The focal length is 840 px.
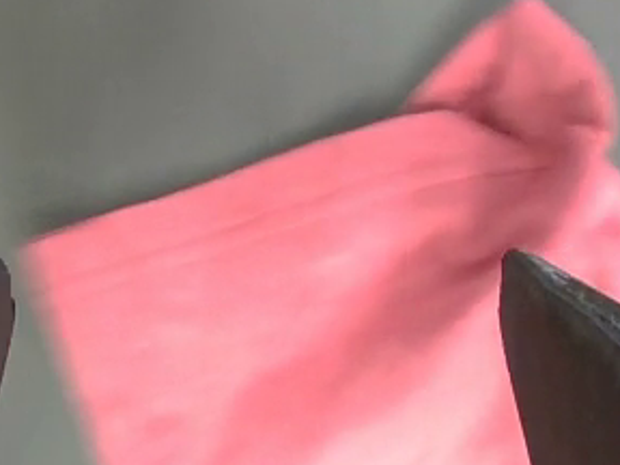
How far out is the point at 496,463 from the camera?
23.7 cm

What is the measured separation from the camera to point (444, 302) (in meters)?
0.231

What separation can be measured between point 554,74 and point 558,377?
0.130 metres

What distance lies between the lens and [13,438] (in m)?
0.243

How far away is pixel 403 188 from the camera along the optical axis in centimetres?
23.4

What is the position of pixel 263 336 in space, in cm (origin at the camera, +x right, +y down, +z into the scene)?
(-1.3, 2.9, 24.0)

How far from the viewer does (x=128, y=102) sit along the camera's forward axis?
0.231m

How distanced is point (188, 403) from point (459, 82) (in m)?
0.118

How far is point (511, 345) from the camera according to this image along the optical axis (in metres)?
0.146

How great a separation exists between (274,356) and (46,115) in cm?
9.3

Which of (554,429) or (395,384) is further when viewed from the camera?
(395,384)

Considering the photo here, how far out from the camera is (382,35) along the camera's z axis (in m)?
0.238

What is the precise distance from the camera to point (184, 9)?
0.229 m

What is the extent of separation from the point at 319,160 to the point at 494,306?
0.061 meters

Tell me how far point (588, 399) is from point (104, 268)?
0.154 metres

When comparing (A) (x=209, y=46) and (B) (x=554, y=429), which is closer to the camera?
(B) (x=554, y=429)

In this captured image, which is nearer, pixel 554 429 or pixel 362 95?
pixel 554 429

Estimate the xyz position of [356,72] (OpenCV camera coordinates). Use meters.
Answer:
(0.013, -0.046, 0.238)

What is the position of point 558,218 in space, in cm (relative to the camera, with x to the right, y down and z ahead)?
(6.4, -0.4, 22.4)

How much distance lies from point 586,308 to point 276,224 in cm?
12.9

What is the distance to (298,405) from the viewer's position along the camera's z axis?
238 mm
